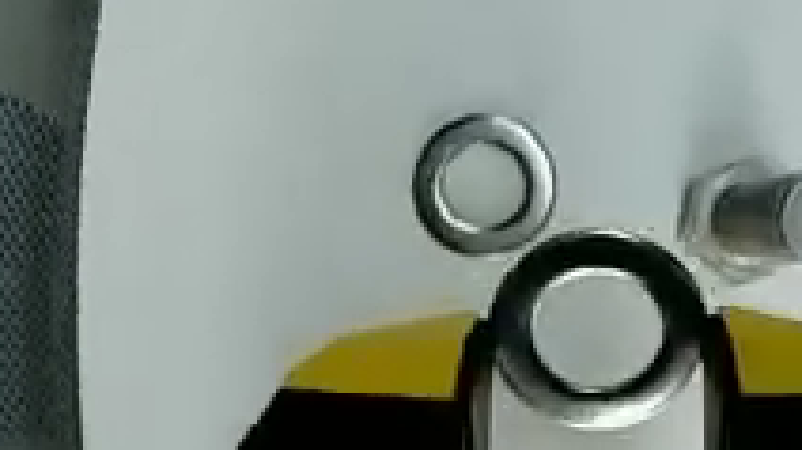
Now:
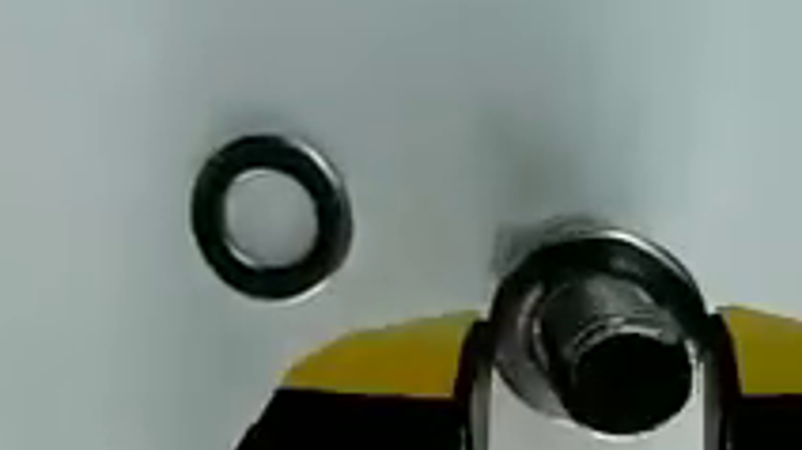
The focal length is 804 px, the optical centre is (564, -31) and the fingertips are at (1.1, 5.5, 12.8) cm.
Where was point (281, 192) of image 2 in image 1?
[492, 163]
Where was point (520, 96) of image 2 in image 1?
[631, 103]
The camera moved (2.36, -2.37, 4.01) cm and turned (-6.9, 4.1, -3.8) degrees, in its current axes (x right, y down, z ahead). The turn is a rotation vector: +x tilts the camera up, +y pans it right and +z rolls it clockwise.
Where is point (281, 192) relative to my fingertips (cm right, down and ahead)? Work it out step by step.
In image 1: (492, 163)
Lens distortion: too large to triangulate
Depth by eye ~ 15.9 cm
Right of the camera ~ -6.0 cm
Down from the camera ~ 4.8 cm
Offset = (right, down, depth) - fingertips = (-6.0, 4.8, 15.9) - (1.1, 5.5, 12.8) = (-7.1, -0.7, 3.1) cm
Between the fingers? no
